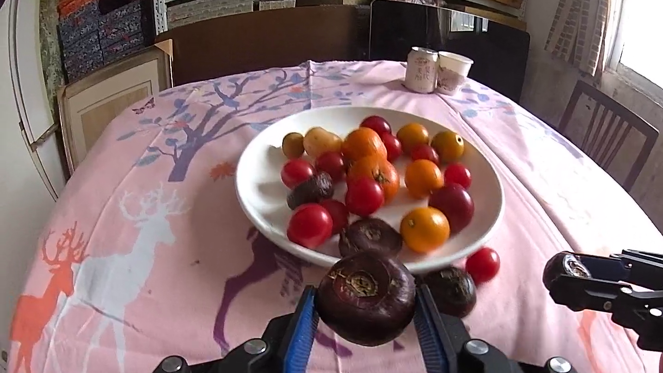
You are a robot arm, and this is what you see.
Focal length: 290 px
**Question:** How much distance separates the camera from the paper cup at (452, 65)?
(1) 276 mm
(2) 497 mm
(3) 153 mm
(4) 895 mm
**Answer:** (2) 497 mm

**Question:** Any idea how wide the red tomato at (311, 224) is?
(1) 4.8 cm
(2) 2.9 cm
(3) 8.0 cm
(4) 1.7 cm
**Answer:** (2) 2.9 cm

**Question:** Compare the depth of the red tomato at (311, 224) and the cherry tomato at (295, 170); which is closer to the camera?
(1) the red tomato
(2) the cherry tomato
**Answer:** (1) the red tomato

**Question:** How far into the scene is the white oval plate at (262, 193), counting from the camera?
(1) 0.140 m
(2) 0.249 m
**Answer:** (2) 0.249 m

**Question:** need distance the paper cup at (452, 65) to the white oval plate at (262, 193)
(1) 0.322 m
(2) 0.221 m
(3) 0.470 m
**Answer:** (3) 0.470 m

